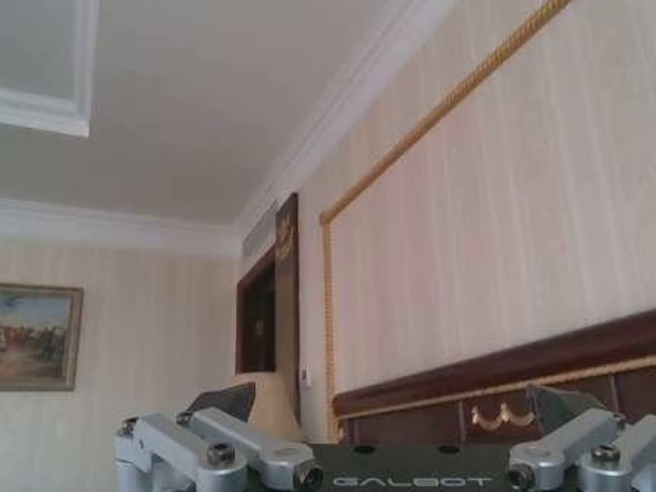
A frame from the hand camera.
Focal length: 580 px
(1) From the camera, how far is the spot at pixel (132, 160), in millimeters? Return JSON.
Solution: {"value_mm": 3094}
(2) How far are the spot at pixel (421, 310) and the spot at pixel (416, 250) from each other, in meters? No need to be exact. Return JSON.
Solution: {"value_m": 0.20}
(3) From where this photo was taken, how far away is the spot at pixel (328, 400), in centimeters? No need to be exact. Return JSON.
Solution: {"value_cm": 226}
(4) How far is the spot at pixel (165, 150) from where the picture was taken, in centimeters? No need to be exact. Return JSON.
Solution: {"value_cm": 300}
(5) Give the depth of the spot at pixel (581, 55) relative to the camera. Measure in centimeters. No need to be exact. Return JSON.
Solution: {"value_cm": 122}
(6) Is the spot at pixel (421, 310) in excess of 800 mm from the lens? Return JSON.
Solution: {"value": true}
